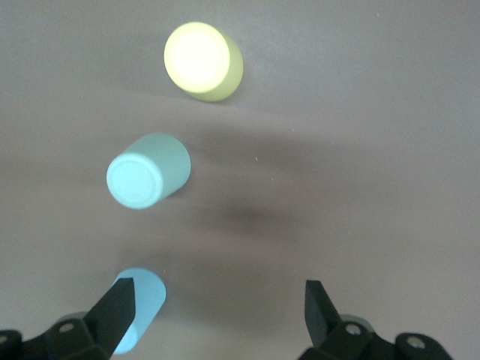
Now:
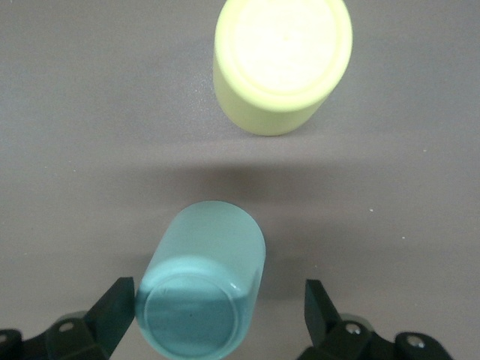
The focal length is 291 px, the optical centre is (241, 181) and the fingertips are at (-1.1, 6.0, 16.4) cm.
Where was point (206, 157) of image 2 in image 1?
[165, 105]
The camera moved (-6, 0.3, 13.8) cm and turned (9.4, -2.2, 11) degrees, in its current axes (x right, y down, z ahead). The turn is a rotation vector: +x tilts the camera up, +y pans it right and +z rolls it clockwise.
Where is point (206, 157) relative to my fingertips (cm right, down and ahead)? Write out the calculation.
In image 1: (165, 105)
Lens distortion: small
With the camera's turn undone = (165, 105) rotated by (-9.4, 2.2, -11) degrees = (170, 169)
Parallax in x = 170 - 206 = -36 px
Pixels from centre = 170 - 241 = -71 px
Depth = (focal length * move right - pixels from centre * move ahead) / parallax = (291 * (-6) - (-71) * 13.8) / (-36) = (-1746 - (-979.8)) / (-36) = -766.2 / (-36) = 21.3 cm
Right of the camera = (x - centre x) * depth / focal length = (206 - 241) * 21.3 / 291 = -2.6 cm
Down from the camera = (y - centre y) * depth / focal length = (157 - 181) * 21.3 / 291 = -1.8 cm
Offset = (right, down, depth) - fingertips = (-2.6, -1.8, 21.3) - (-1.1, 6.0, 16.4) = (-1.5, -7.8, 4.9) cm
Is that point where the fingertips would close? no
